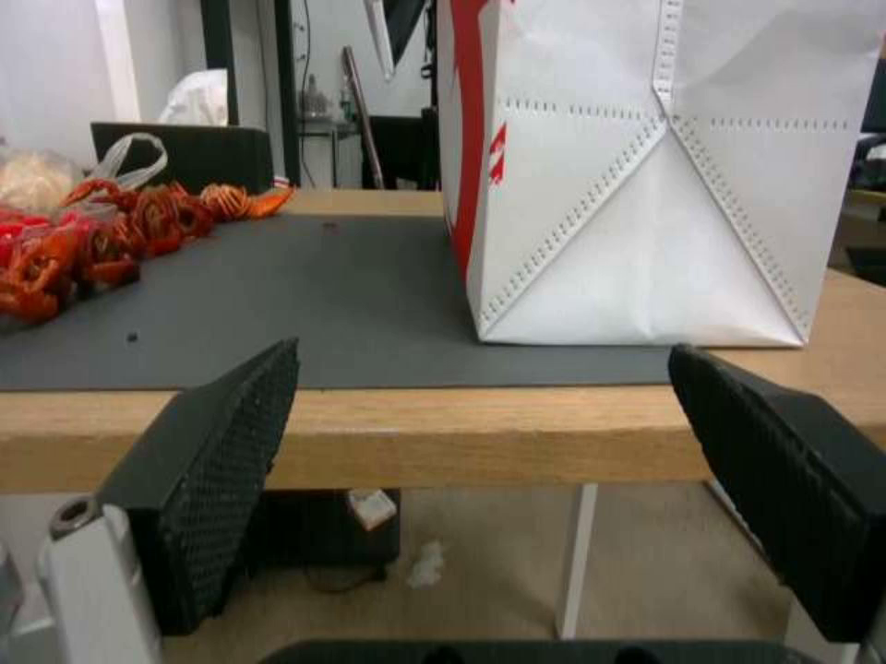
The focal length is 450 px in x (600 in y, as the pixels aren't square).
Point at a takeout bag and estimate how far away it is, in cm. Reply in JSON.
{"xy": [647, 185], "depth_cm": 23.2}
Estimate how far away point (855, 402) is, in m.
0.209
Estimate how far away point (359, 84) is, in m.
2.619
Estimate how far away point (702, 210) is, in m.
0.237
